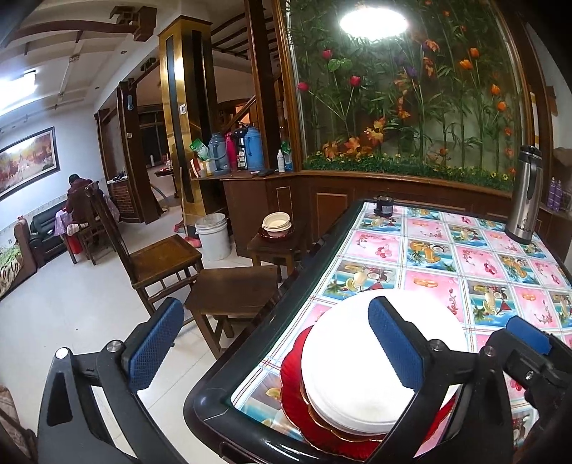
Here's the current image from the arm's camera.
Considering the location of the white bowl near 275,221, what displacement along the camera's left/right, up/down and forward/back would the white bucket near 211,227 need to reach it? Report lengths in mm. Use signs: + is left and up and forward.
-554, +15, -693

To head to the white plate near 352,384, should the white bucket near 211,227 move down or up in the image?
down

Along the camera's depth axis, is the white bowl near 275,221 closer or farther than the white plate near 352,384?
farther

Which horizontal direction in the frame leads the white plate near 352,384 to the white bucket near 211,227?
left

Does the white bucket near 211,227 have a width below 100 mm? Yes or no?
no

